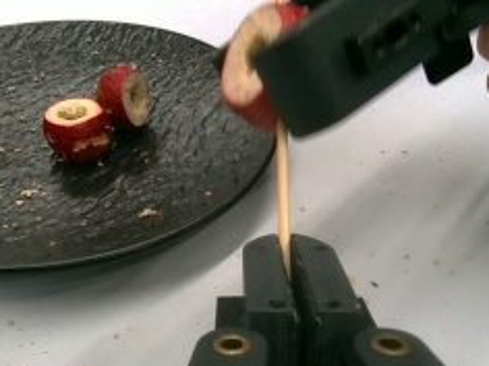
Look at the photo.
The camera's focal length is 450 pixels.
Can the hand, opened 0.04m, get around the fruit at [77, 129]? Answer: yep
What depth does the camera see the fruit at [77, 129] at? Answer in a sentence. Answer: Its depth is about 0.196m.
